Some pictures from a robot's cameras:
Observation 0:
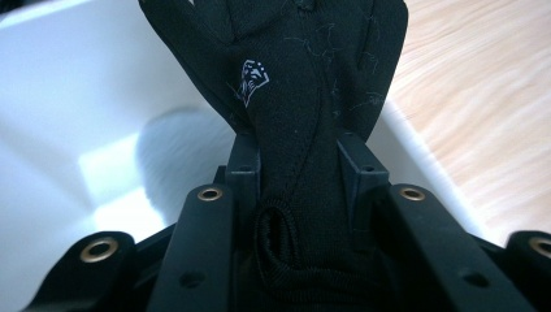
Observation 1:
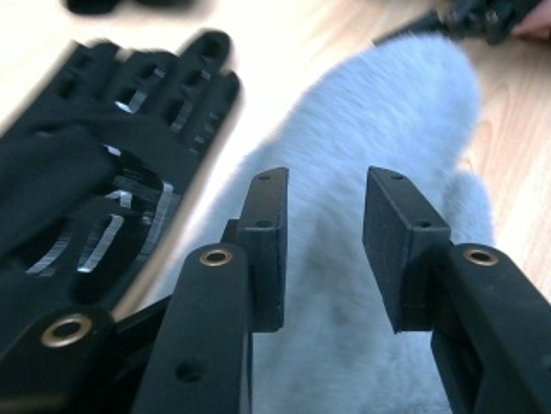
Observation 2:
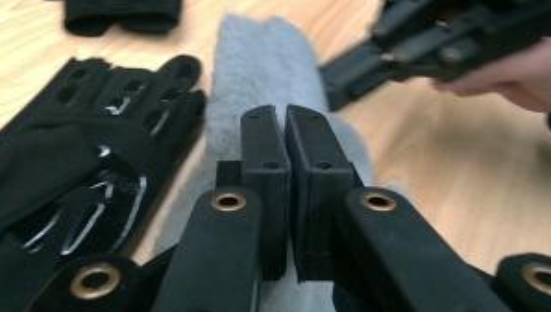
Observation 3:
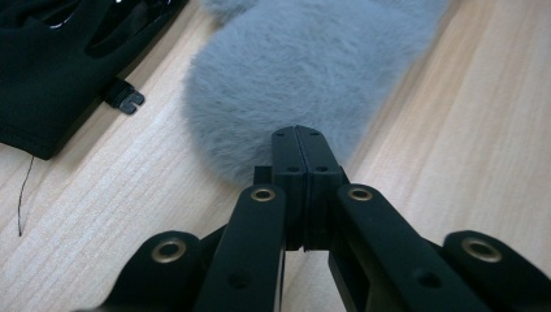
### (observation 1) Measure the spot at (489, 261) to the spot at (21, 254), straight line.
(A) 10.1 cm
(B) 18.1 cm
(B)

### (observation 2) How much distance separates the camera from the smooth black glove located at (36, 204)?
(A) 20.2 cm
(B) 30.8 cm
(A)

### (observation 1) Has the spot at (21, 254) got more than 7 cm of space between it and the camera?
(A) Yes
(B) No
(A)

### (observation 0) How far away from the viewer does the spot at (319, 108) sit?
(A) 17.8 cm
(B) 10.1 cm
(B)

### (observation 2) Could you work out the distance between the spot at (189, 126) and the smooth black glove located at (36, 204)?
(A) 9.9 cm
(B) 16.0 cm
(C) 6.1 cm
(A)

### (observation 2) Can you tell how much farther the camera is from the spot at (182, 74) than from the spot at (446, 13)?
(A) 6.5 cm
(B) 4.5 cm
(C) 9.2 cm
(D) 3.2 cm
(A)

